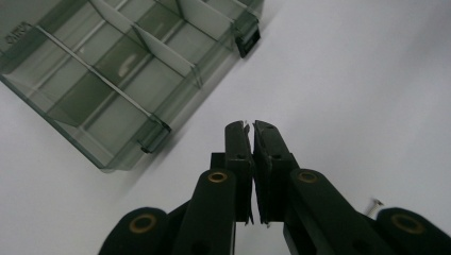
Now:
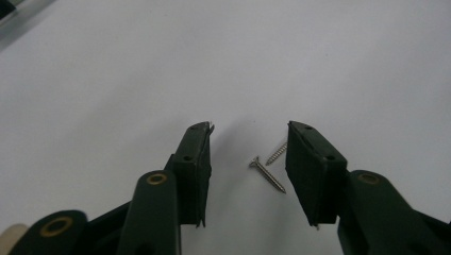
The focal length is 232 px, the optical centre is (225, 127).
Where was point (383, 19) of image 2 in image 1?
[427, 104]
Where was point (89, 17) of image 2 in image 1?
[216, 126]
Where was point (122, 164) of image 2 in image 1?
[262, 234]
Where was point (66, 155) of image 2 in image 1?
hidden
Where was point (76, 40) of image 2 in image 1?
[210, 146]
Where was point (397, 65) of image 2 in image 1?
[443, 139]
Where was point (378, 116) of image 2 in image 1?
[435, 181]
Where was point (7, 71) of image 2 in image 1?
[170, 174]
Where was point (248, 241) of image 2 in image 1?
out of view
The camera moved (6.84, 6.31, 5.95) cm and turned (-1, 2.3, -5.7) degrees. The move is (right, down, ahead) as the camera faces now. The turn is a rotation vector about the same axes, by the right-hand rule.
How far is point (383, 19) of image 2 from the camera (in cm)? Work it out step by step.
Same point in image 1: (427, 104)
Lens distortion: small
Corrected for the turn = (427, 104) rotated by (1, -2.3, 5.7) degrees = (413, 120)
Parallax in y = 120 - 19 = 101 px
Pixels from centre = 120 - 127 = -7 px
Depth = (focal length * move down - pixels from centre * move ahead) / parallax = (232 * 6.31 - (-7) * 5.95) / 101 = (1463.92 - (-41.65)) / 101 = 1505.57 / 101 = 14.9 cm
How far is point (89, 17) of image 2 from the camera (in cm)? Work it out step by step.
Same point in image 1: (216, 126)
Lens distortion: small
Corrected for the turn = (216, 126) rotated by (1, -2.3, 5.7) degrees = (207, 121)
Parallax in x = 207 - 89 = 118 px
Pixels from centre = 207 - 225 = -18 px
Depth = (focal length * move right - pixels from centre * move ahead) / parallax = (232 * 6.84 - (-18) * 5.95) / 118 = (1586.88 - (-107.1)) / 118 = 1693.98 / 118 = 14.4 cm
